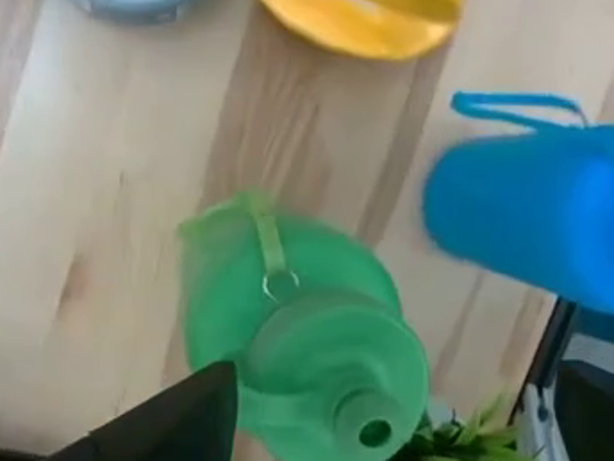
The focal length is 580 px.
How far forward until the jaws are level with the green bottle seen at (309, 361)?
Approximately 0.9in.
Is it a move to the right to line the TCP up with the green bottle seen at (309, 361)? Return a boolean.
False
